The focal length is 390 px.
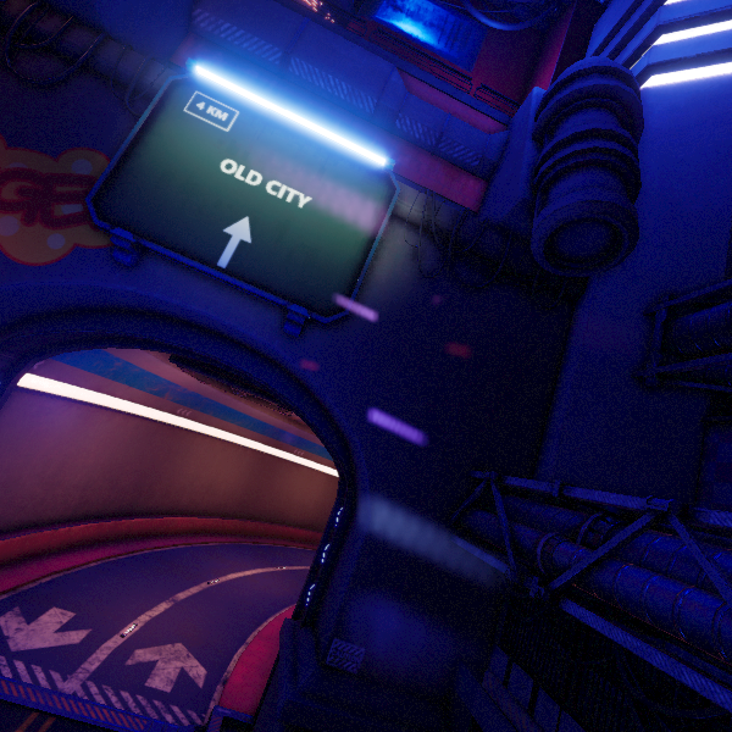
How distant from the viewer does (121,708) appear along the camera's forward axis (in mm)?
13029

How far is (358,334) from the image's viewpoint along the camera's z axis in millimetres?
12185

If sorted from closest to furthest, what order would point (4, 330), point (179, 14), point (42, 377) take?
1. point (4, 330)
2. point (179, 14)
3. point (42, 377)

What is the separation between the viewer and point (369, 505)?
37.4ft

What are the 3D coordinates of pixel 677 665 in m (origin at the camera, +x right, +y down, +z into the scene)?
(3.87, 3.71, 4.85)

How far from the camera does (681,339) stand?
36.0 feet

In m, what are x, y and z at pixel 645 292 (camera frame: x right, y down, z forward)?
(9.09, -2.40, 12.43)

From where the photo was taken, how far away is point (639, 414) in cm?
1123

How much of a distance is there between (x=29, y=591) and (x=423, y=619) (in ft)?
57.0

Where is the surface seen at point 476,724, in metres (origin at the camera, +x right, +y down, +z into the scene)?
(2.72, 8.77, 9.69)

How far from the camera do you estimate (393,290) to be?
12688 millimetres

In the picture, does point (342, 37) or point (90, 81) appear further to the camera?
point (342, 37)

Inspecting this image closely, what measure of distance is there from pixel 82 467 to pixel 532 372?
76.5 feet

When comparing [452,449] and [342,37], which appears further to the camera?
[342,37]

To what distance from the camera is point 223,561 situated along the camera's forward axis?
95.9 feet

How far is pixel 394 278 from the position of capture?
41.9 feet

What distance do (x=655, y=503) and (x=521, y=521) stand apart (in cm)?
500

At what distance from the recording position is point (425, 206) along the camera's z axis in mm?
12845

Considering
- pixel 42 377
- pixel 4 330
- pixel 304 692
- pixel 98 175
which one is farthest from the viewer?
pixel 42 377

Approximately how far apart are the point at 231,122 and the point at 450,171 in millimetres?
9002

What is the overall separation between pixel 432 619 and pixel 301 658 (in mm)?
3795

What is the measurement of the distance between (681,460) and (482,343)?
6.21 meters
